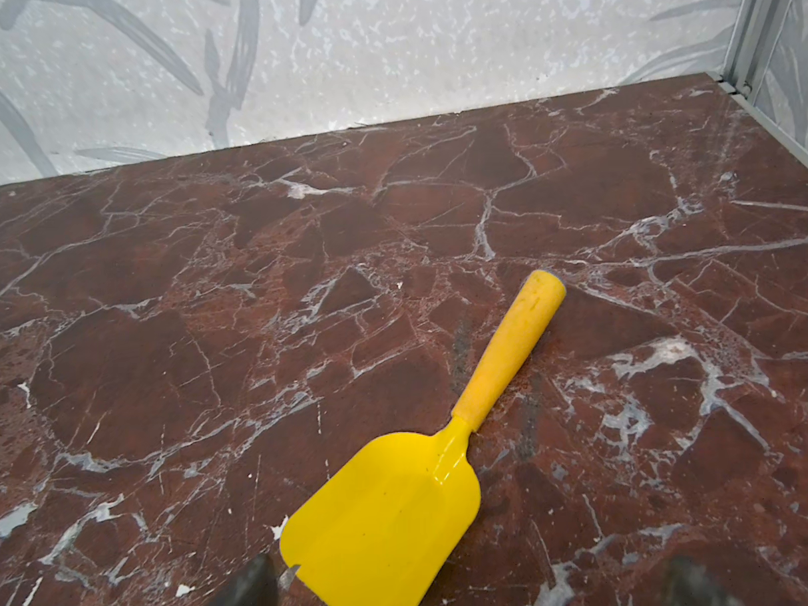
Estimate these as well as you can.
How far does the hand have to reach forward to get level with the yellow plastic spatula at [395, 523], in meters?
About 0.09m.
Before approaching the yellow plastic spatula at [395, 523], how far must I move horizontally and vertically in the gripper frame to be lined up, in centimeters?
Left by 3cm; down by 9cm.
